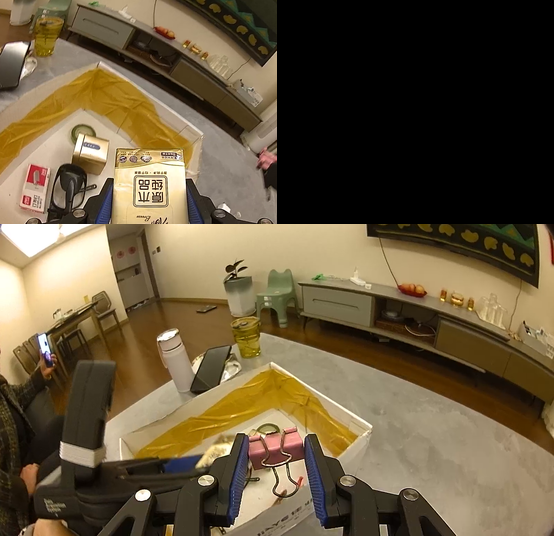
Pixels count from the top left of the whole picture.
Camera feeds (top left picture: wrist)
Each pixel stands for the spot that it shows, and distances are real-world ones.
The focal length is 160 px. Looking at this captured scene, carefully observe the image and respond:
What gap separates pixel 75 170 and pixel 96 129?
11.5 cm

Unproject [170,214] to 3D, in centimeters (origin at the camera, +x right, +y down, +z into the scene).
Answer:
(2.0, 6.4, 8.5)

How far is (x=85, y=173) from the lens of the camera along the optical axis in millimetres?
221

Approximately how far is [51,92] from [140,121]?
163 mm

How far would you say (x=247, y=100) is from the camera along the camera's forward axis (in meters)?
1.64

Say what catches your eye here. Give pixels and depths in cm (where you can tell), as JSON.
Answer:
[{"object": "gold tin", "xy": [91, 155], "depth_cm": 22.3}, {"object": "red-and-white packet", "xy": [35, 188], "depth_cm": 17.6}, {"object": "yellow-green glass", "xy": [47, 36]}, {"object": "tape roll", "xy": [84, 130]}, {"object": "box", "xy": [123, 108], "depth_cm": 29.8}, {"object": "tissue pack", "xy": [149, 196], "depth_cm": 9.3}]

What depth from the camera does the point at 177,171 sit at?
0.347 ft

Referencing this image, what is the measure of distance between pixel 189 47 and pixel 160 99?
138.4cm

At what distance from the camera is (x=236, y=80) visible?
5.561ft

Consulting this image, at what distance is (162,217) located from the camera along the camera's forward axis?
0.276ft

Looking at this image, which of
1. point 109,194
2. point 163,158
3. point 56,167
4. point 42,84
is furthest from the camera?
point 56,167

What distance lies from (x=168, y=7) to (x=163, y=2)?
0.07 meters

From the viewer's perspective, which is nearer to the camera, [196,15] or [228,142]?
[228,142]

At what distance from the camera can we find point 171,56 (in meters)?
1.71

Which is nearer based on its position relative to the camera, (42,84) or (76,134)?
(42,84)

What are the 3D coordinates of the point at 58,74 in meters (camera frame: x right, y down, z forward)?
(-0.216, -0.110, 0.397)

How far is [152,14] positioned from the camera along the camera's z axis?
151.8cm

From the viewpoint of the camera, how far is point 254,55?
53.87 inches
